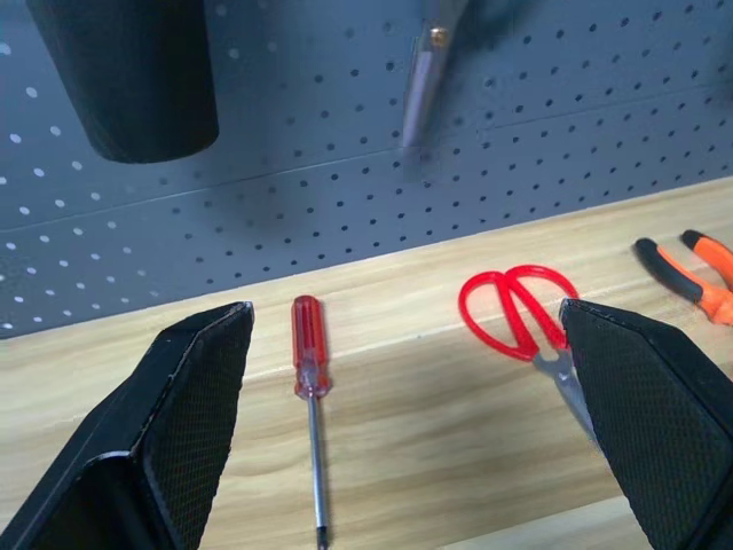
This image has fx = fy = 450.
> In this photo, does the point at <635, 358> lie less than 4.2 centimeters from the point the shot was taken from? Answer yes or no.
no
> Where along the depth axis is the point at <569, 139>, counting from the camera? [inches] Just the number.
14.2
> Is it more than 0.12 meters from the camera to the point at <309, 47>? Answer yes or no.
yes
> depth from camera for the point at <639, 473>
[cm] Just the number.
7.5
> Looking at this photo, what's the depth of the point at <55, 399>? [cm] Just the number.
32.9
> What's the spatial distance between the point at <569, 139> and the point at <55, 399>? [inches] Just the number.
17.5
